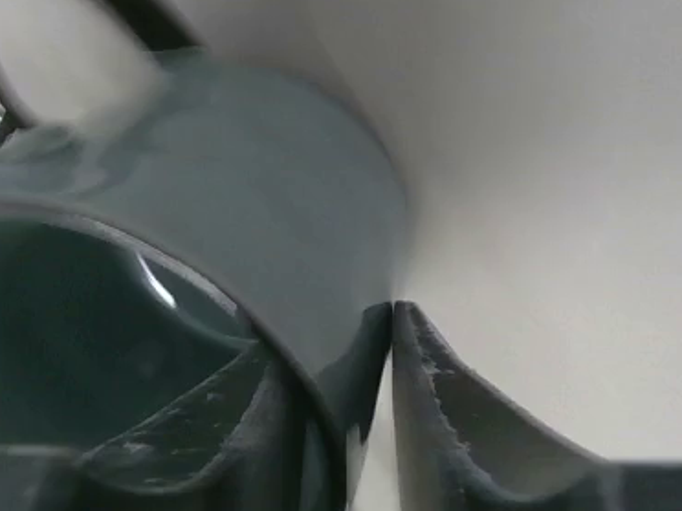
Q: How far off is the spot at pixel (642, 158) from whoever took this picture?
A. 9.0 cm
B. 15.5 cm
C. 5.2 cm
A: B.
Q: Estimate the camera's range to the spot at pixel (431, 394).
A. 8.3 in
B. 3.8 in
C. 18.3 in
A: B.
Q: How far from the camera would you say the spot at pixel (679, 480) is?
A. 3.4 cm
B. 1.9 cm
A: A.
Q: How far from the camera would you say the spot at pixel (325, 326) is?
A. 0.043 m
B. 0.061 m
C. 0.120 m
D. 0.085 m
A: C.
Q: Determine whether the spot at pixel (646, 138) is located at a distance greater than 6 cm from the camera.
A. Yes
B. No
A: A.
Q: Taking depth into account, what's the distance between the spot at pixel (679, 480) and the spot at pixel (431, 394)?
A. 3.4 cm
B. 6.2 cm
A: B.
